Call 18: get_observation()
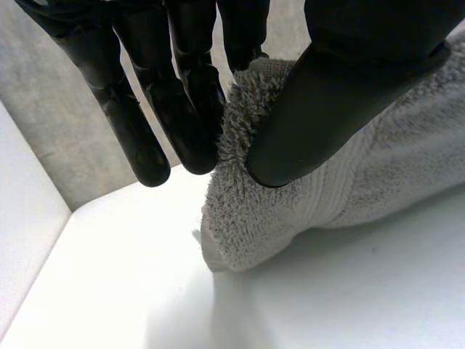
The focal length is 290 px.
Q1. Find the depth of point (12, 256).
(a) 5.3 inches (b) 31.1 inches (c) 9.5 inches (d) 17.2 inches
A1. (d) 17.2 inches

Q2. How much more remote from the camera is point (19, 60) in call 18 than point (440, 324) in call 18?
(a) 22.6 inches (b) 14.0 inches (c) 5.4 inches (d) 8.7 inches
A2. (b) 14.0 inches

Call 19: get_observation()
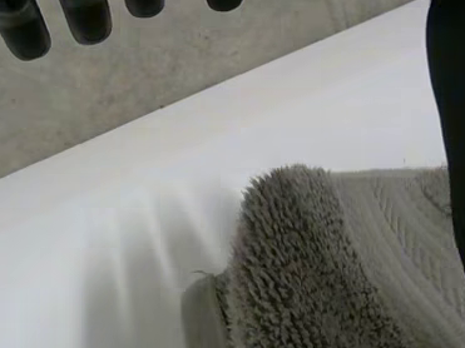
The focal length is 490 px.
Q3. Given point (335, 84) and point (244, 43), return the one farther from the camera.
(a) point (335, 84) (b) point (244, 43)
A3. (b) point (244, 43)

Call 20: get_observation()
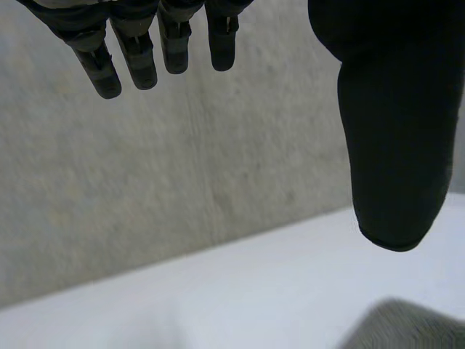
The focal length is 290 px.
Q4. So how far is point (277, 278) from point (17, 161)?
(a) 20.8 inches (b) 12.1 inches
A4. (a) 20.8 inches

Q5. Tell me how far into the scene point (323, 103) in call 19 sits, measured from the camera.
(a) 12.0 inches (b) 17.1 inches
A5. (b) 17.1 inches

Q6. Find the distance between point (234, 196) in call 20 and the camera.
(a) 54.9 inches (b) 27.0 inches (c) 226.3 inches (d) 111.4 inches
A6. (b) 27.0 inches

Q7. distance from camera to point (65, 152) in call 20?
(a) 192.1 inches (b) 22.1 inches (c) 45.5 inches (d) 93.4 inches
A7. (b) 22.1 inches

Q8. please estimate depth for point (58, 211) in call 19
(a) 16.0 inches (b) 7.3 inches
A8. (a) 16.0 inches

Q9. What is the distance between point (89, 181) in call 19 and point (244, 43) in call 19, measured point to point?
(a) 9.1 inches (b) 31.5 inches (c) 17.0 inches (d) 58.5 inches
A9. (a) 9.1 inches

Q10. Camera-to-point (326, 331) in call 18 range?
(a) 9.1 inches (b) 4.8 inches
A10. (a) 9.1 inches

